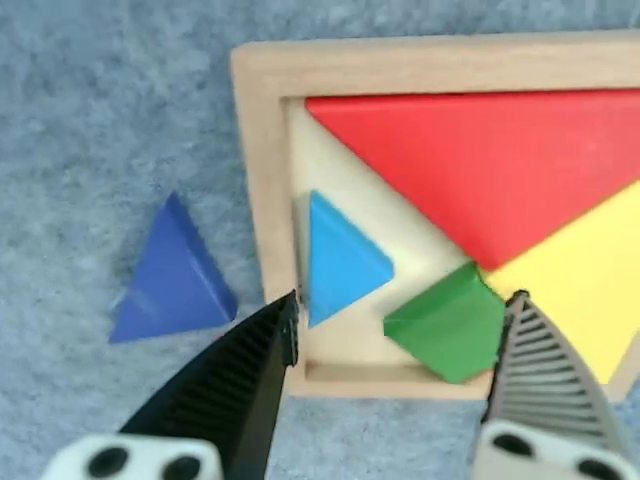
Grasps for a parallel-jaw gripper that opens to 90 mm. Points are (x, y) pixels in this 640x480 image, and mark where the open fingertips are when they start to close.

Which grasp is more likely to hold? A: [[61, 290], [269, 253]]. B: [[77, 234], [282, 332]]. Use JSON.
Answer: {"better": "B", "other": "blocked"}

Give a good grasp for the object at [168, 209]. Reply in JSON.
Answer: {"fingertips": [[100, 249], [261, 325]]}

